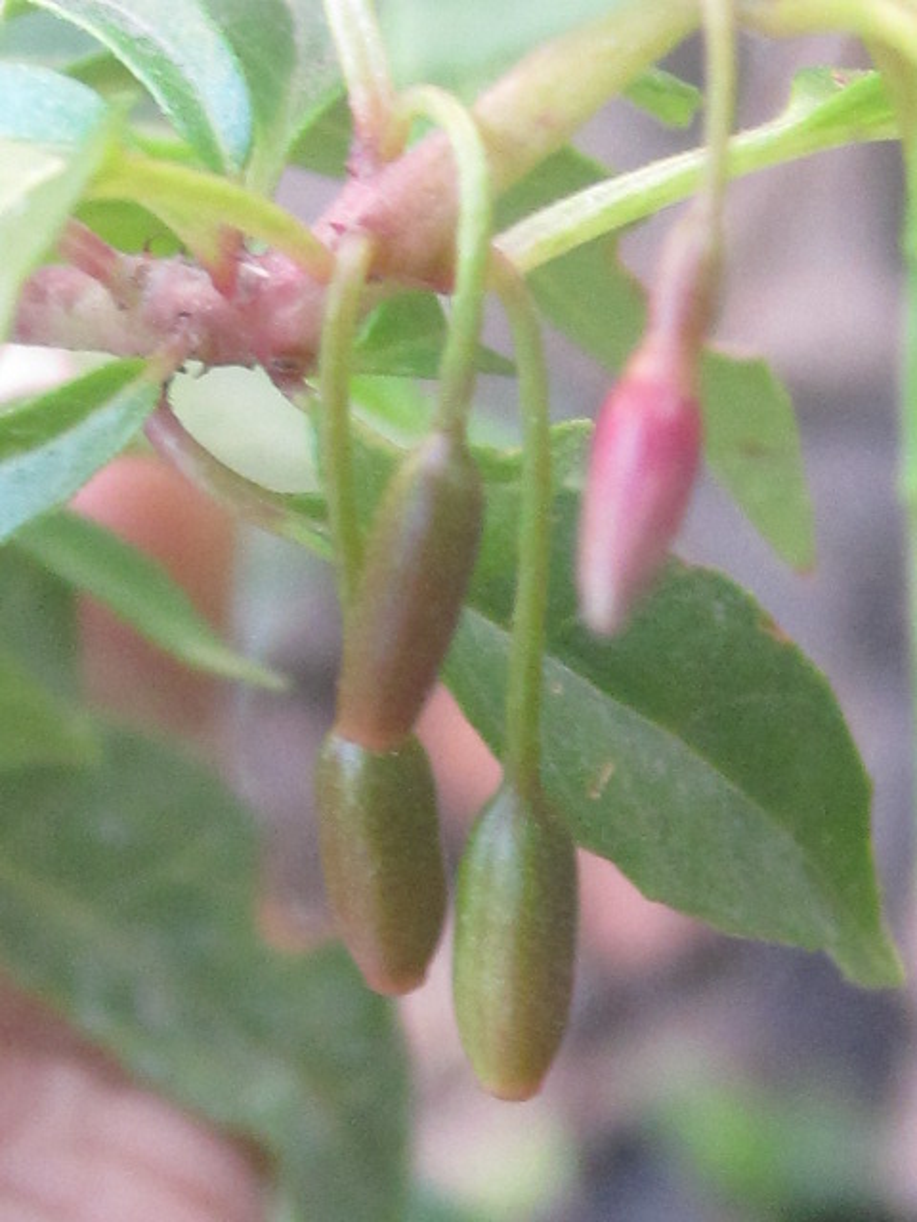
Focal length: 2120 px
(1) What does the green leaf at (671, 730) measure across? Use centimetres.
Solution: 1.4 centimeters
(2) width of the green stem at (530, 537)? Use centimetres.
Solution: 0.1 centimeters
(3) From the camera's point of view, is the green leaf at (671, 730) or the pink flower bud at (637, 485) farther away?
A. the pink flower bud
B. the green leaf
Solution: B
(4) Tell me the actual length of the green leaf at (671, 730).
A. 0.9 centimeters
B. 1.5 centimeters
C. 2.3 centimeters
D. 3.7 centimeters
Solution: D
